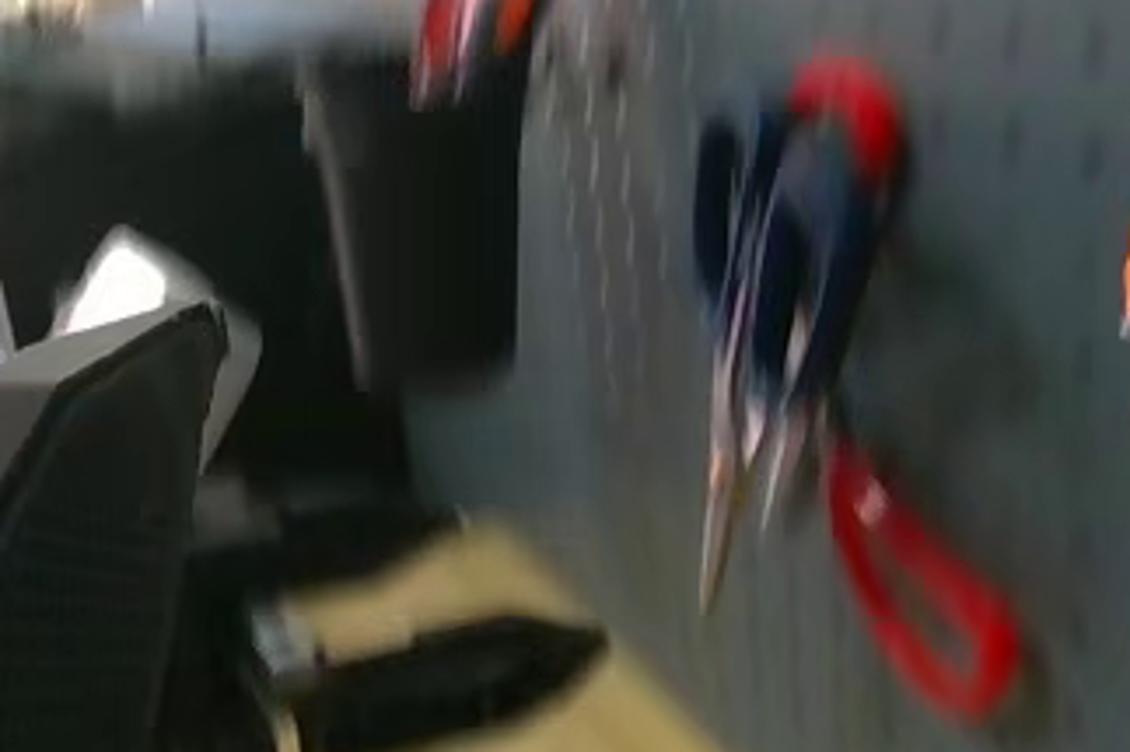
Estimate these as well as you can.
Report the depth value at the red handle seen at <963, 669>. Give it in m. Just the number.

0.361

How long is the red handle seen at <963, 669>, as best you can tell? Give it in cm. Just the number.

7.0

